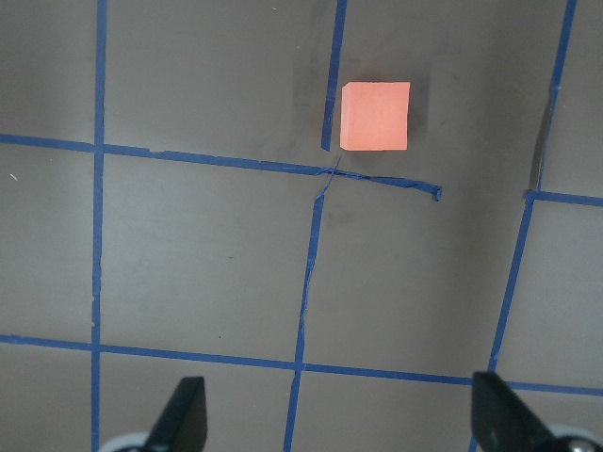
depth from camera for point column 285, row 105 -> Roughly 18.5 in
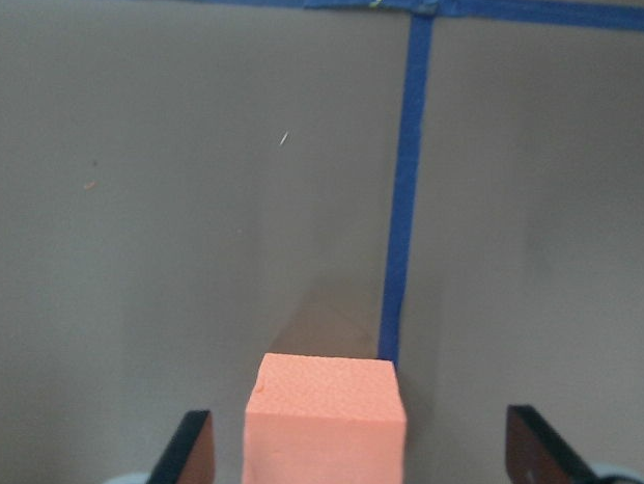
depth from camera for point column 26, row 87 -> Roughly 8.2 in
